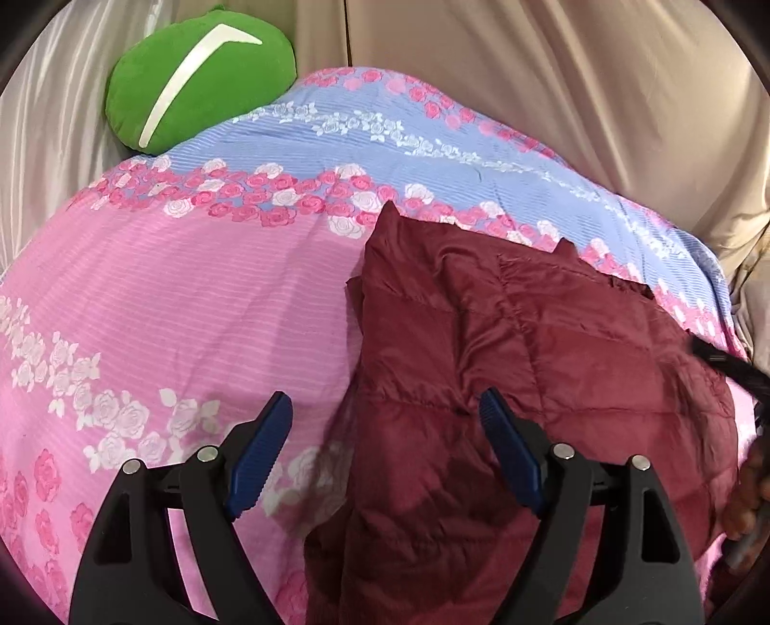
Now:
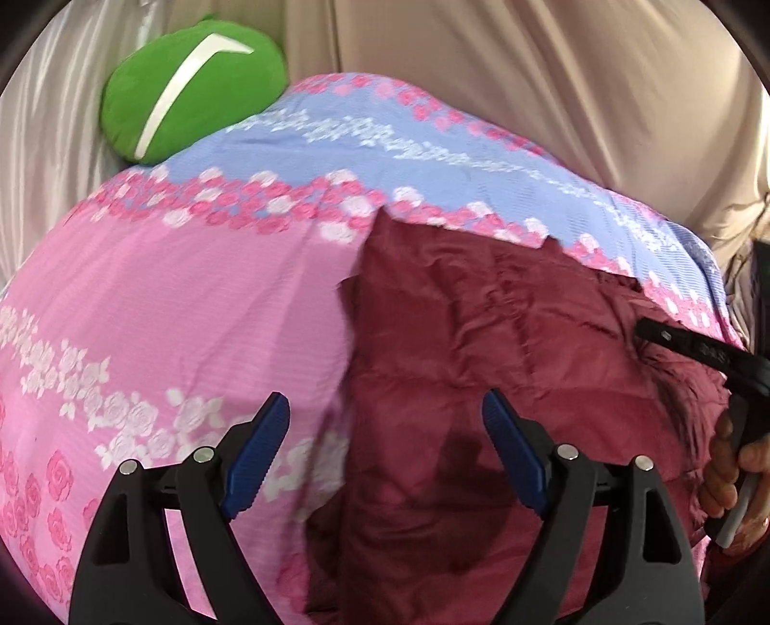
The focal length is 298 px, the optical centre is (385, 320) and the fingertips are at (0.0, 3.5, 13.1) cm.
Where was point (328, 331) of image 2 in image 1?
[334, 331]
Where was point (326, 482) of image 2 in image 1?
[330, 496]
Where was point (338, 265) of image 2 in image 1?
[345, 261]
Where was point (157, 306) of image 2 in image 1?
[153, 300]
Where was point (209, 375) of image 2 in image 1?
[205, 376]
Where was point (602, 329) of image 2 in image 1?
[619, 336]
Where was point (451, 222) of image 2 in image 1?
[462, 221]
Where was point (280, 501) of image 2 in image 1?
[280, 515]
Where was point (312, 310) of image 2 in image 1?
[316, 309]
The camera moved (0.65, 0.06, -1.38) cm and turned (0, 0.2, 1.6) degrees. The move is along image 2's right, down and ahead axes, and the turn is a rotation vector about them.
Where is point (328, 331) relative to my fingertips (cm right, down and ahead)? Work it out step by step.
Same point in image 1: (334, 331)
Lens distortion: small
Without the rotation = (334, 331) rotated by (0, -0.2, -1.6) degrees = (333, 332)
Parallax in x = 333 - 328 = 5 px, too small to triangulate
Depth by eye: about 21.6 cm
Right of the camera = (x - centre x) * depth / focal length = (328 - 385) * 21.6 / 298 = -4.1 cm
Down from the camera = (y - centre y) * depth / focal length = (331 - 320) * 21.6 / 298 = 0.8 cm
Offset = (right, down, depth) - fingertips = (-4.1, 0.8, 21.6) - (0.0, 3.5, 13.1) = (-4.1, -2.7, 8.5) cm
Would the fingertips close on that exact spot? no
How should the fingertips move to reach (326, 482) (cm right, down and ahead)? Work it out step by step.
Same point in image 1: (330, 496)
Lens distortion: too large to triangulate
Depth by eye: about 14.2 cm
Right of the camera: about -3.2 cm
Down from the camera: about 8.8 cm
Offset = (right, down, depth) - fingertips = (-3.2, 8.8, 14.2) - (0.0, 3.5, 13.1) = (-3.2, 5.3, 1.1) cm
Would the fingertips close on that exact spot? no
